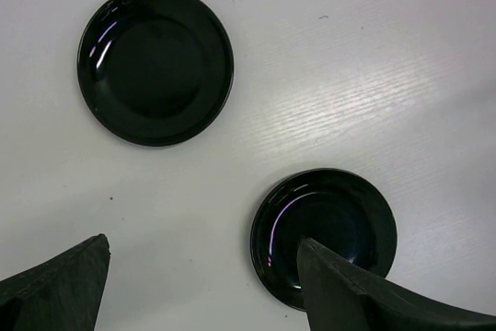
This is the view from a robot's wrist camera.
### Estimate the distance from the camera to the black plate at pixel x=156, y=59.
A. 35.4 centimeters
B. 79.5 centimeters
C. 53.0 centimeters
A. 35.4 centimeters

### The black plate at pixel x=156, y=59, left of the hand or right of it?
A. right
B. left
B. left

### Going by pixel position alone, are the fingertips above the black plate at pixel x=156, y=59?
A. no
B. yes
A. no

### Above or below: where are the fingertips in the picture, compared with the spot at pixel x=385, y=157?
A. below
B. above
A. below

